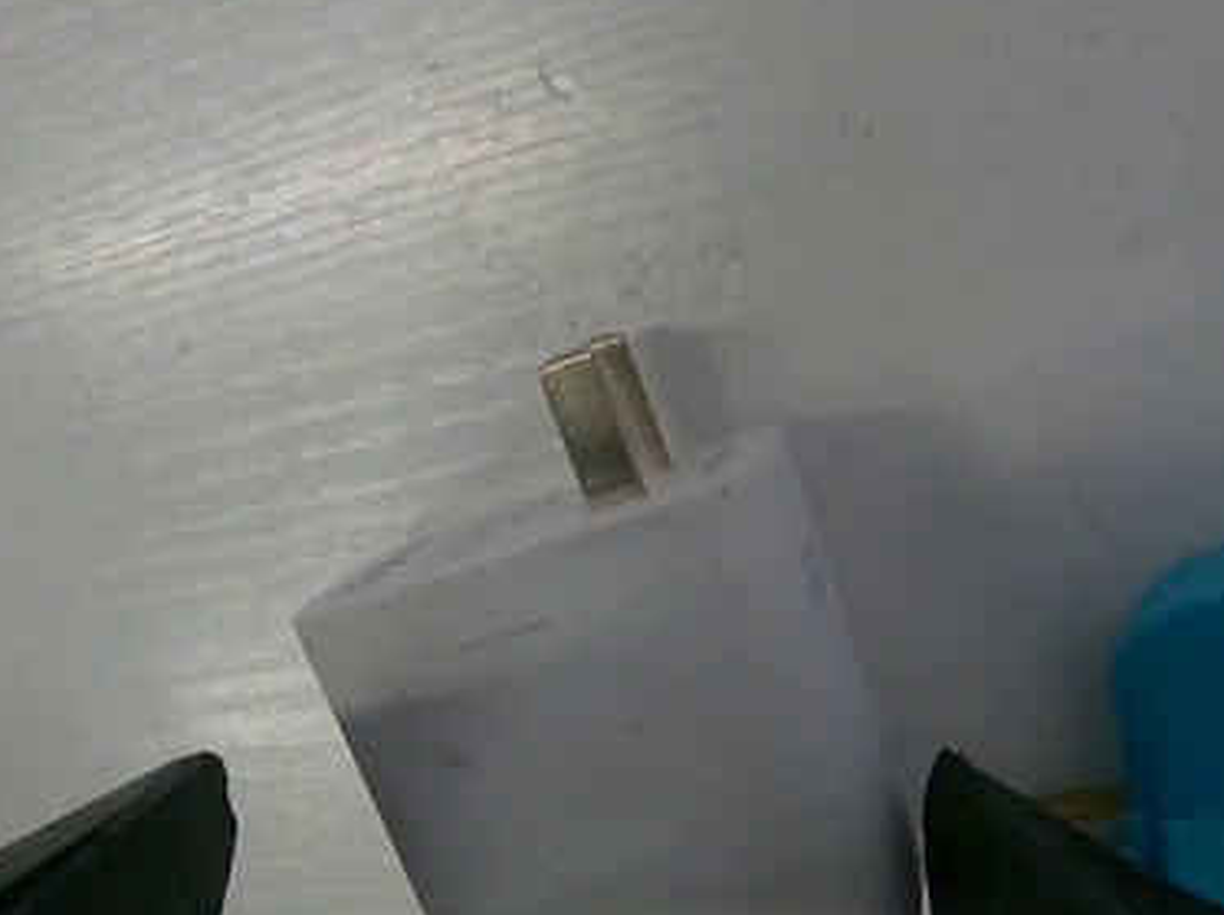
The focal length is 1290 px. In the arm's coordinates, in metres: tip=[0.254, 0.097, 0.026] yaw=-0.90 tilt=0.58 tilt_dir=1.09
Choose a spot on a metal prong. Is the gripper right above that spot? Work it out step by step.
Metal prong: pixel (595, 388)
Going straight down, the gripper lands at: (571, 789)
Error right in the picture ~ 0.004 m
Error up in the picture ~ 0.047 m
Picture right, in the arm's axes = (cos(yaw), sin(yaw)) = (cos(-0.90), sin(-0.90)) = (0.622, -0.783)
Picture up, in the arm's axes = (-sin(yaw), cos(yaw)) = (0.783, 0.622)
Move = error right * picture right + error up * picture up = 0.004 * (0.622, -0.783) + 0.047 * (0.783, 0.622) = (0.039, 0.026) m
Target = tip + move = (0.254, 0.097) + (0.039, 0.026) = (0.293, 0.123) m
Distance to move = sqrt(0.039**2 + 0.026**2) = 0.047 m
Lined up (within 0.02 m)? 0.047 >= 0.02, so no
